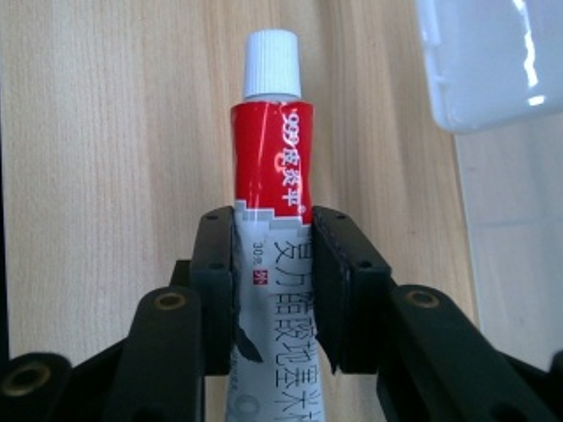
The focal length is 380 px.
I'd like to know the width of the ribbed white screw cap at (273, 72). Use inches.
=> 0.5 in.
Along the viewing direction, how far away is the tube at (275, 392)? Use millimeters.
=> 92 mm.
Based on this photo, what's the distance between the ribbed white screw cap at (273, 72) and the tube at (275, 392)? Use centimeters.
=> 7.9 cm.
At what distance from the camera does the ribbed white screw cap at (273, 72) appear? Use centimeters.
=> 9.6 cm.
